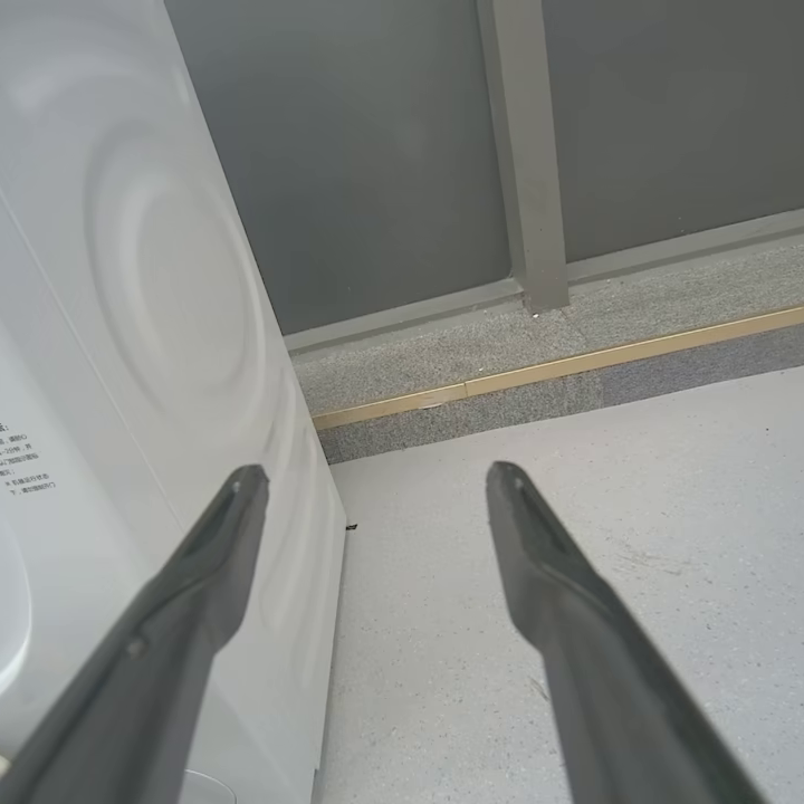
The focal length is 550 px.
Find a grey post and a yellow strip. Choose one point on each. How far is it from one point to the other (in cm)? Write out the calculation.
Grey post: pixel (522, 169), depth ≈ 98.2 cm
Yellow strip: pixel (556, 370), depth ≈ 98.8 cm
Offset in the image plane ≈ 36.9 cm
Depth offset = 98.8 − 98.2 = 0.6 cm
Total distance = √(offset in the image plane² + depth offset²) = √(36.9² + 0.6²) = 36.9 cm
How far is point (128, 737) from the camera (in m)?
0.061
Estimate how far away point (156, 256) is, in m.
0.444
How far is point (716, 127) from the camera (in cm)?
104.3
